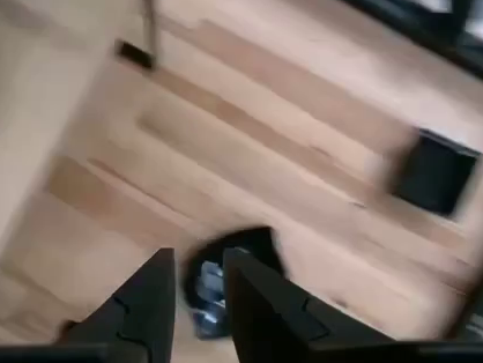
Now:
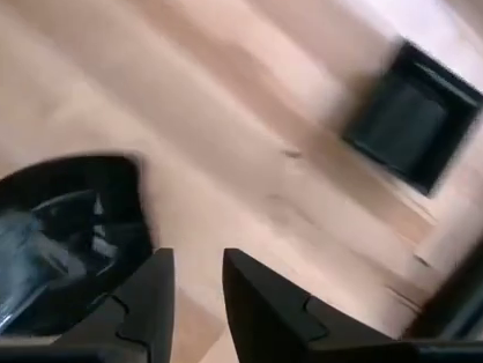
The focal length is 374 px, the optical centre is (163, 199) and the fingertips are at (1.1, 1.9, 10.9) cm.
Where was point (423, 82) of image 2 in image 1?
[437, 149]
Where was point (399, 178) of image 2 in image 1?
[431, 212]
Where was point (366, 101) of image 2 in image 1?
[402, 165]
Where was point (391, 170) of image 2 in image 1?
[426, 208]
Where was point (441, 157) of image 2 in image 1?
[455, 195]
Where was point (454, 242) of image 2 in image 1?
out of view
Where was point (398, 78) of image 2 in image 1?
[419, 147]
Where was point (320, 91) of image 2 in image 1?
[370, 164]
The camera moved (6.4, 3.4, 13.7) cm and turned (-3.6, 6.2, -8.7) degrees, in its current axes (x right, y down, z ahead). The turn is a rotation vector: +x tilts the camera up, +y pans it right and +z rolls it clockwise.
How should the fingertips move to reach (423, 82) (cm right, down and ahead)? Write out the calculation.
In image 1: (437, 149)
Lens distortion: small
Without the rotation = (437, 149) rotated by (3.6, -6.2, 8.7) degrees = (387, 166)
Parallax in y = 166 - 82 = 84 px
Pixels from centre = 166 - 199 = -33 px
Depth = (focal length × move down - pixels from centre × move ahead) / parallax = (374 × 3.4 - (-33) × 13.7) / 84 = (1271.6 - (-452.1)) / 84 = 1723.7 / 84 = 20.5 cm
Right of the camera ≈ 14.4 cm
Down from the camera ≈ -6.5 cm
Offset = (right, down, depth) - fingertips = (14.4, -6.5, 20.5) - (1.1, 1.9, 10.9) = (13.3, -8.4, 9.6) cm
Between the fingers? no
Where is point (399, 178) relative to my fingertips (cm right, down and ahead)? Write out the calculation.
In image 1: (431, 212)
Lens distortion: small
Without the rotation = (431, 212) rotated by (3.6, -6.2, 8.7) degrees = (370, 223)
Parallax in y = 223 - 178 = 45 px
Pixels from centre = 223 - 199 = 24 px
Depth = (focal length × move down - pixels from centre × move ahead) / parallax = (374 × 3.4 - 24 × 13.7) / 45 = (1271.6 - 328.8) / 45 = 942.8 / 45 = 21.0 cm
Right of the camera = (x - centre x) × depth / focal length = (399 - 163) × 21.0 / 374 = 13.3 cm
Down from the camera = (y - centre y) × depth / focal length = (178 - 199) × 21.0 / 374 = -1.2 cm
Offset = (right, down, depth) - fingertips = (13.3, -1.2, 21.0) - (1.1, 1.9, 10.9) = (12.2, -3.1, 10.1) cm
Between the fingers? no
